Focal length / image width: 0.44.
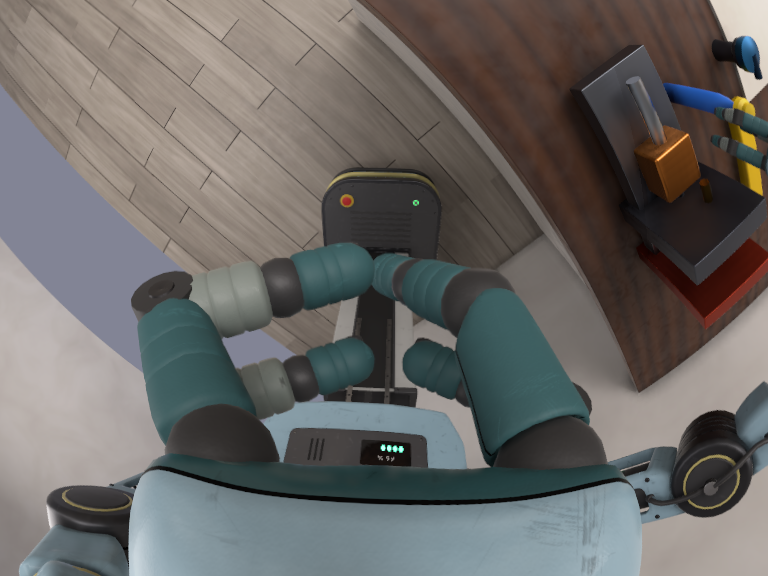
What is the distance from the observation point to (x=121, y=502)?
0.530 feet

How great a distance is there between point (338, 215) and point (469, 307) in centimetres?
116.8

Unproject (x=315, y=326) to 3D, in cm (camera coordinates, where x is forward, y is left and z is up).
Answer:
(182.3, 37.7, -21.2)

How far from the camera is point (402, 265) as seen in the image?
10.5cm

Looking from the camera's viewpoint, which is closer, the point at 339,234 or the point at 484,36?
the point at 484,36

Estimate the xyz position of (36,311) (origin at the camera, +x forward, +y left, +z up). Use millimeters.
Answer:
(1614, 2697, -182)

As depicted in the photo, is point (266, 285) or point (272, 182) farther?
point (272, 182)

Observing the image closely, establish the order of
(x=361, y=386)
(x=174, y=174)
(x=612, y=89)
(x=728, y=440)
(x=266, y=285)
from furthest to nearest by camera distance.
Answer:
(x=174, y=174) > (x=361, y=386) > (x=612, y=89) > (x=728, y=440) > (x=266, y=285)

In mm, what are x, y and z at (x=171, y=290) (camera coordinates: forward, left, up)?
(69, 51, -1)

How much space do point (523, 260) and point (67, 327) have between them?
10.432 ft

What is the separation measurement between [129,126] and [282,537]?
6.088 feet

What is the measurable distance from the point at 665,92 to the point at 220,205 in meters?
1.621

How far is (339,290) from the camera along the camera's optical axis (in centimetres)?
8.6

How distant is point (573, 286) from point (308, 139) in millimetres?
1194

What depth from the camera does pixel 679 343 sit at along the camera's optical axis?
60.8 cm

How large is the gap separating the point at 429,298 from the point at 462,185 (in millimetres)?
1381

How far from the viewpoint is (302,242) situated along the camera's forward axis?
1.532 meters

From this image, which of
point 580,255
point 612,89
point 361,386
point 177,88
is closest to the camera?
point 612,89

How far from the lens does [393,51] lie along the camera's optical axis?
1.054 m

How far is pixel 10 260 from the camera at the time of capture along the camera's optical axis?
152.4cm

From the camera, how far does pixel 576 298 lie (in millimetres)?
1097

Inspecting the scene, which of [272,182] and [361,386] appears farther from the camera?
[272,182]

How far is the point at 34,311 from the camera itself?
159.8 cm
